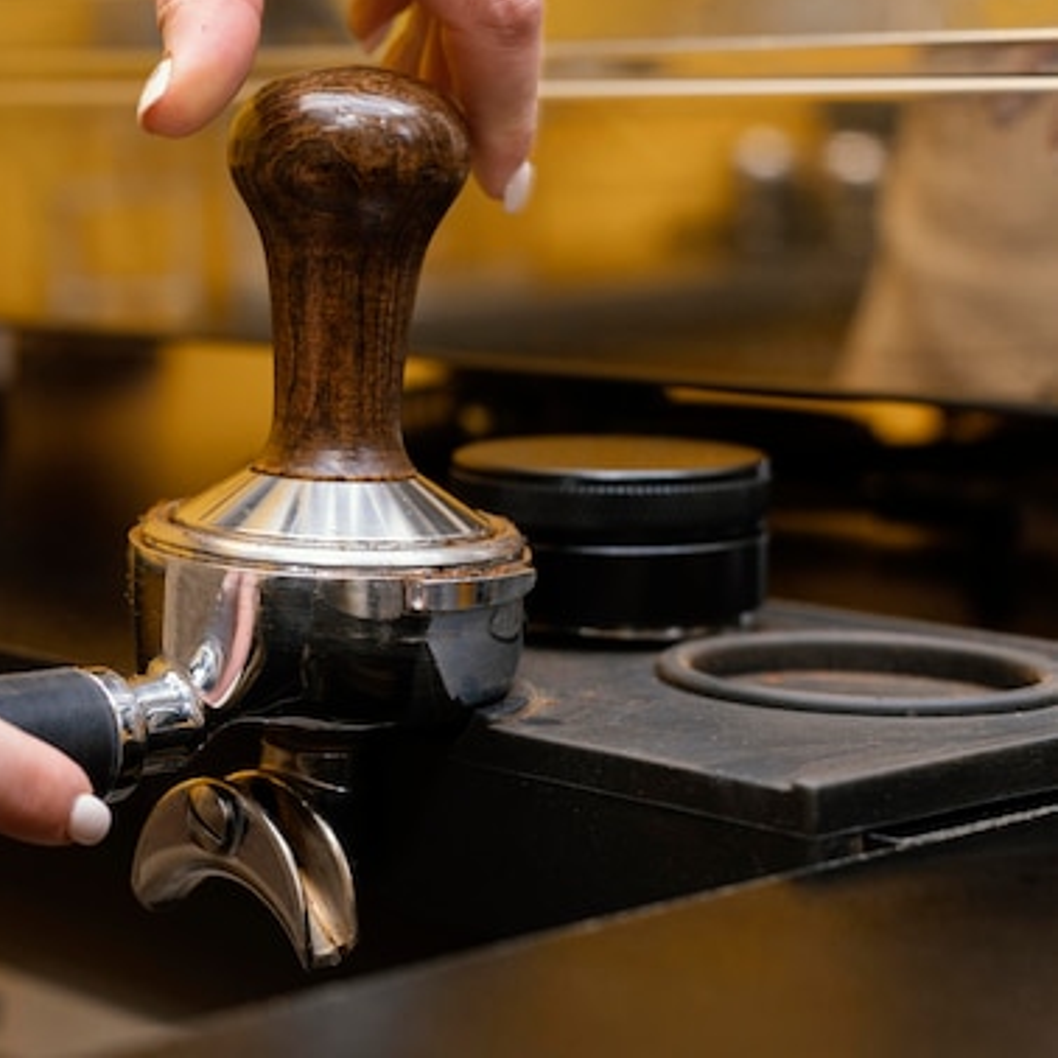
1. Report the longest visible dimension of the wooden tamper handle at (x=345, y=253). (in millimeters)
About 68 millimeters, I think.
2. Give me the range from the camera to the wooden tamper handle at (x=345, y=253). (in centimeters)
I'd estimate 61.8 centimeters.
